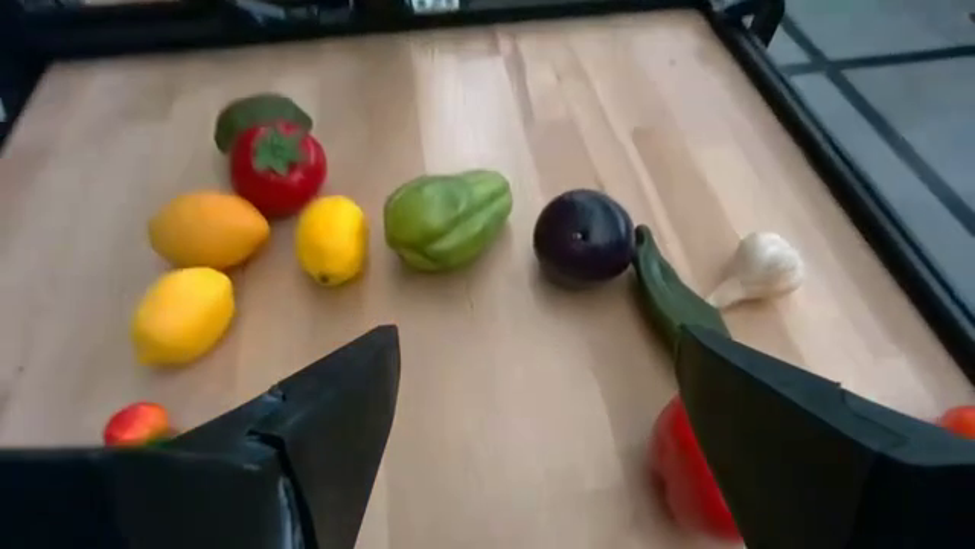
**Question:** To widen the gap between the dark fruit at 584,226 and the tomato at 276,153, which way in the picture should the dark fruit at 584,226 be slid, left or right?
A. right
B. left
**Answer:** A.

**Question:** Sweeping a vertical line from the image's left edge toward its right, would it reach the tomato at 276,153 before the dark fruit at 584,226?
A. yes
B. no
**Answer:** A.

